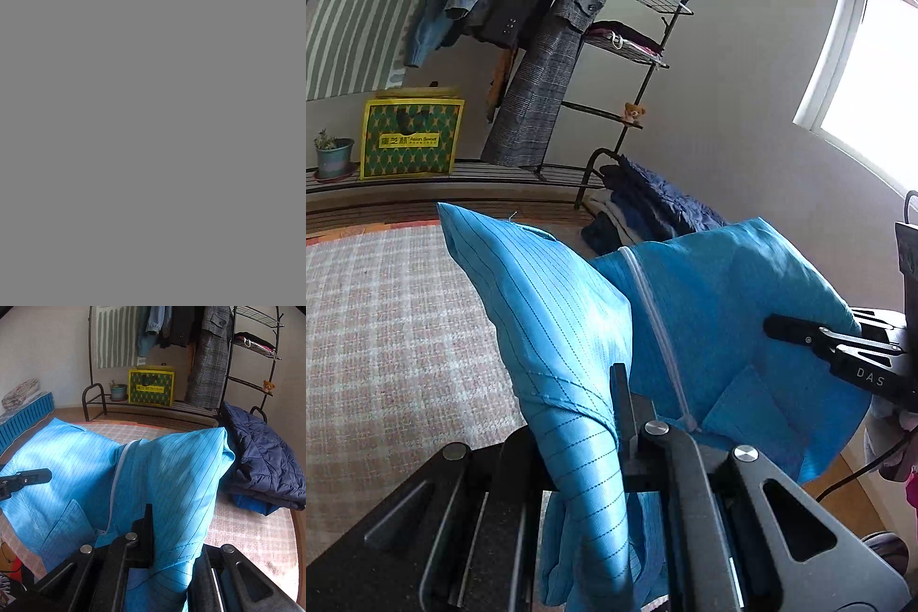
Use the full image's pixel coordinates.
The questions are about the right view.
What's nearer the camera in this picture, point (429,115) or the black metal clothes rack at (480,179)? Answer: point (429,115)
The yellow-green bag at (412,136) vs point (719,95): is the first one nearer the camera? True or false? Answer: True
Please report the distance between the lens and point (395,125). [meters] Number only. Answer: 0.56
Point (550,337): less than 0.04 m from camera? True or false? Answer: False
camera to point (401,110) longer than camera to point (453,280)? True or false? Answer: True
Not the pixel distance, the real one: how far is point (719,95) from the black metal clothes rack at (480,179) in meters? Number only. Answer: 1.28
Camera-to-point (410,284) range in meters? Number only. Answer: 0.34
